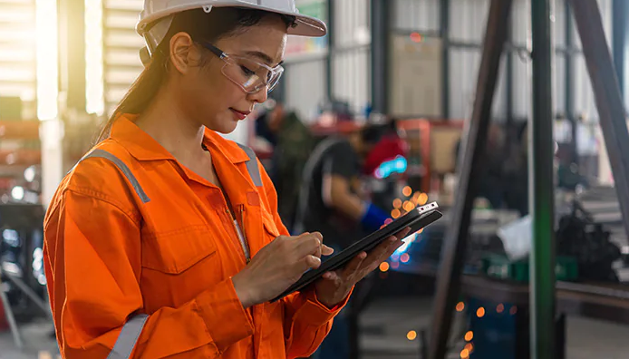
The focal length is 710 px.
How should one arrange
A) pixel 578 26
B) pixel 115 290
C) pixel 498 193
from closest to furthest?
pixel 115 290 → pixel 578 26 → pixel 498 193

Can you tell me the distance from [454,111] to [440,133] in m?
2.67

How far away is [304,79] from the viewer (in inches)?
453

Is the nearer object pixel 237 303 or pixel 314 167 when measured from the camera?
pixel 237 303

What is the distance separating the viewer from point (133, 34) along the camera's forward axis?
663 centimetres

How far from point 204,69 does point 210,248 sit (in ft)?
0.94

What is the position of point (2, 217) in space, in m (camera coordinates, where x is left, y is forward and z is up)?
(2.30, 5.27, -0.28)

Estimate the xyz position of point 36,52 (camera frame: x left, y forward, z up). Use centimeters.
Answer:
(238, 612, 109)

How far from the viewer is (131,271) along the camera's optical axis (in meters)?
1.06

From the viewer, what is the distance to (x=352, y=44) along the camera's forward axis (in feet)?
34.2

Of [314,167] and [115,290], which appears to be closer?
[115,290]

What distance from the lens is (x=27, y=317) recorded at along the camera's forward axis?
5.96m

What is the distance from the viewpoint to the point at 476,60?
10815 millimetres

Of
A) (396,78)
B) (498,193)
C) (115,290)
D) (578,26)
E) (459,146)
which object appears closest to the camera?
(115,290)

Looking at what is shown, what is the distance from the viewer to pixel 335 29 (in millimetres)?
10684

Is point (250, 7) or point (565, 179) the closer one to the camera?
point (250, 7)

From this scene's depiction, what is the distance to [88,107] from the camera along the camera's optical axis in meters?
5.90

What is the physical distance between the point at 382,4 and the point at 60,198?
9374 millimetres

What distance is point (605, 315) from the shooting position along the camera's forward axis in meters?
2.43

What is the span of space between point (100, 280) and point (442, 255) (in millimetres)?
2143

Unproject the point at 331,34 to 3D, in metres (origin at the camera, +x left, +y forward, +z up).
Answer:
(-0.25, 10.74, 2.18)

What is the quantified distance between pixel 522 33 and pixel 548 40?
9489mm

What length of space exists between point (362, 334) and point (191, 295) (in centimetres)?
430
